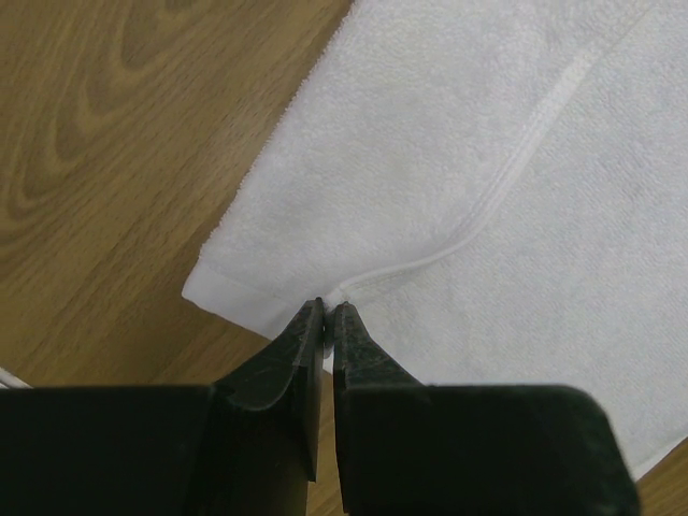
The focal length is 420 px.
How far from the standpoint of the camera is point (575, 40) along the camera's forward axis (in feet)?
0.519

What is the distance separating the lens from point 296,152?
166 millimetres

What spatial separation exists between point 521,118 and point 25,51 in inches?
7.37

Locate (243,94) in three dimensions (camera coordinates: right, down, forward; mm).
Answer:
(-39, -65, 159)

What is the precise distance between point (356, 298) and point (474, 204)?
0.064m

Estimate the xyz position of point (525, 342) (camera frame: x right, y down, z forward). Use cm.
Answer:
(8.5, 3.7, 19.9)

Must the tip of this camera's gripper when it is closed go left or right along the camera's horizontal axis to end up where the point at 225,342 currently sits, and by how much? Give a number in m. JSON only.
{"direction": "left", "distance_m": 0.050}

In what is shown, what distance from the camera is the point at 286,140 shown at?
0.165m

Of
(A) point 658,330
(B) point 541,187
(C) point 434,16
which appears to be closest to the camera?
(C) point 434,16

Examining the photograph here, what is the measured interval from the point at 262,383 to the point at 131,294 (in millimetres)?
130

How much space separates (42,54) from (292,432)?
16.7cm

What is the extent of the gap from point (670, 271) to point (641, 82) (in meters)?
0.086

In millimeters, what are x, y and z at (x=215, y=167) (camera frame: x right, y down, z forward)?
(-52, -39, 167)

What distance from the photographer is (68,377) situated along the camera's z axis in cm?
19.3

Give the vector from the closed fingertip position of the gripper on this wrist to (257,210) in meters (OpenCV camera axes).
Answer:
(-0.031, -0.038, 0.022)

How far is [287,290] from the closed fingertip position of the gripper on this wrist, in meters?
0.040

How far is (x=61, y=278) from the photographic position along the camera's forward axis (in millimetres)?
178

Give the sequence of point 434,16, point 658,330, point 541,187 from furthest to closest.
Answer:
point 658,330
point 541,187
point 434,16

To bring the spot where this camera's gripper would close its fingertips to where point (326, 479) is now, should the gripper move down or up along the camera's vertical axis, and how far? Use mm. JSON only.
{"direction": "down", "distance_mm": 97}

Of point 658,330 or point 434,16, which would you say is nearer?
point 434,16

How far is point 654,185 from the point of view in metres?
0.178

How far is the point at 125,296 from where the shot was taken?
182 millimetres

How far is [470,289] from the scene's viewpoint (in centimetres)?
18.9

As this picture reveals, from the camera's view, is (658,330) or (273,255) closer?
(273,255)

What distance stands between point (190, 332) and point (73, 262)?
56mm

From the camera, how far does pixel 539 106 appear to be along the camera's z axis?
165 millimetres

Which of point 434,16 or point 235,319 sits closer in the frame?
point 434,16
